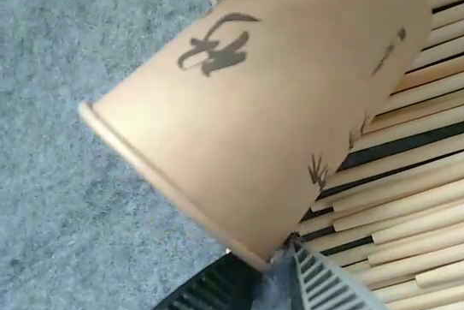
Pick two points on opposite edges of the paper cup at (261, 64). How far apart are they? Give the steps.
Physical size ~ 5.3 cm
Edge pixels: (203, 18), (356, 140)
Size in pixels = sqrt((356 - 203)**2 + (140 - 18)**2) = 196 px
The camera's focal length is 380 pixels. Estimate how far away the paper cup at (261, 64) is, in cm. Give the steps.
Distance = focal length * physical size / size in pixels = 380 * 5.3 / 196 = 10.3 cm
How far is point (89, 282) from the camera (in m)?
0.20
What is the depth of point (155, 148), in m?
0.09
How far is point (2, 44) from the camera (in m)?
0.22
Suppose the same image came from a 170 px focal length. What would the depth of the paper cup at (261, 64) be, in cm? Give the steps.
Distance = focal length * physical size / size in pixels = 170 * 5.3 / 196 = 4.6 cm
